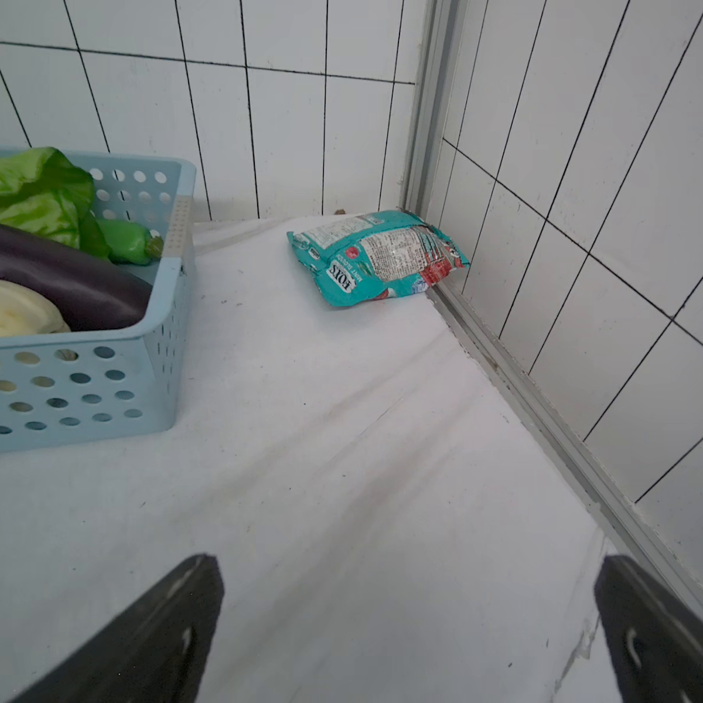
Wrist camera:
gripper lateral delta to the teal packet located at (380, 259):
left by 1.3 in
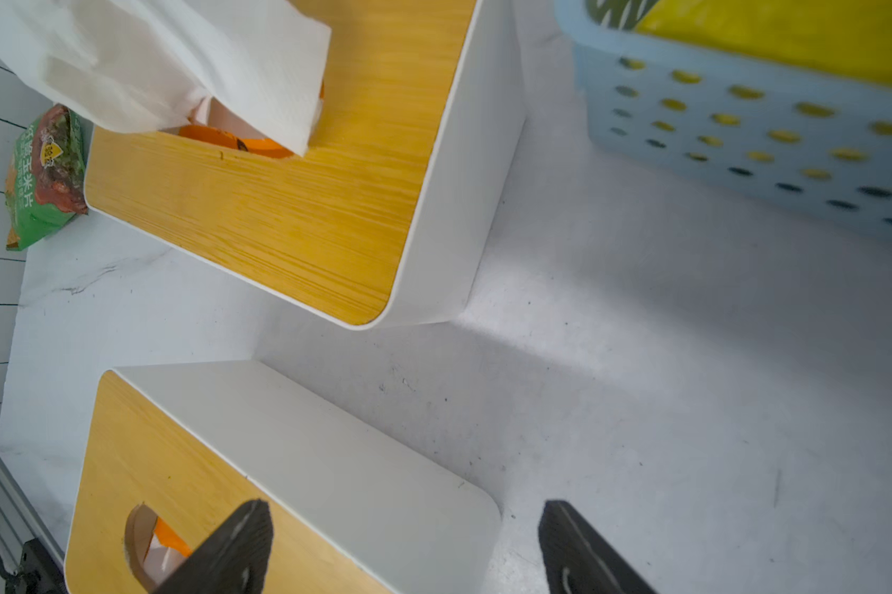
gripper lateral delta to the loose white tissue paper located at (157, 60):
left by 3.7 in
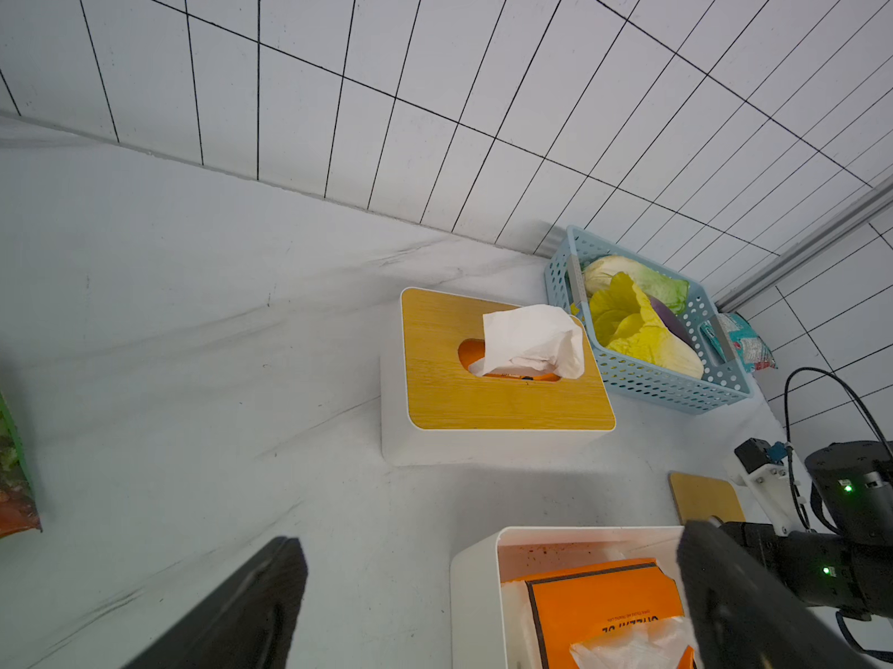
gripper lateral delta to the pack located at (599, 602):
right by 3.8 in
